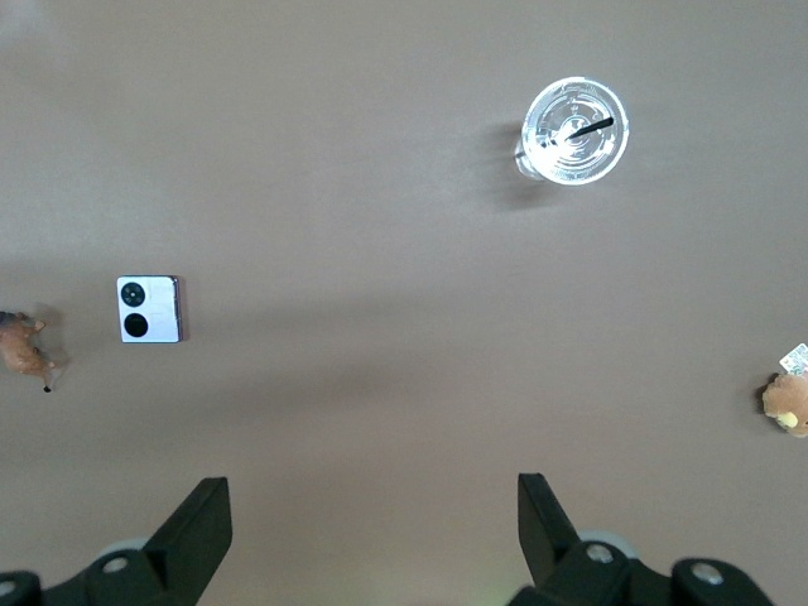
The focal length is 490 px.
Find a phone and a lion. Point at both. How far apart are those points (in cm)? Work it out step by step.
Phone: at (152, 309), depth: about 62.2 cm
Lion: at (22, 342), depth: about 62.3 cm
Gap across the image: about 17.5 cm
Depth gap = 62.3 - 62.2 = 0.1 cm
Distance = sqrt(gap across the image^2 + depth gap^2) = sqrt(17.5^2 + 0.1^2) = 17.5 cm
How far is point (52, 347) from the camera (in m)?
0.655
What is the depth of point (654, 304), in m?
0.611
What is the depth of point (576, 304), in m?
0.615
